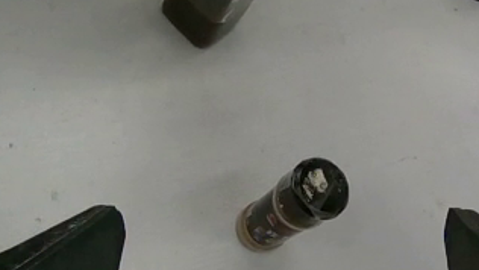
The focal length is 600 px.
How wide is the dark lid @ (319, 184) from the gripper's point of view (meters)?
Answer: 0.040
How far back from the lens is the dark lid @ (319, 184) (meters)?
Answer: 0.376
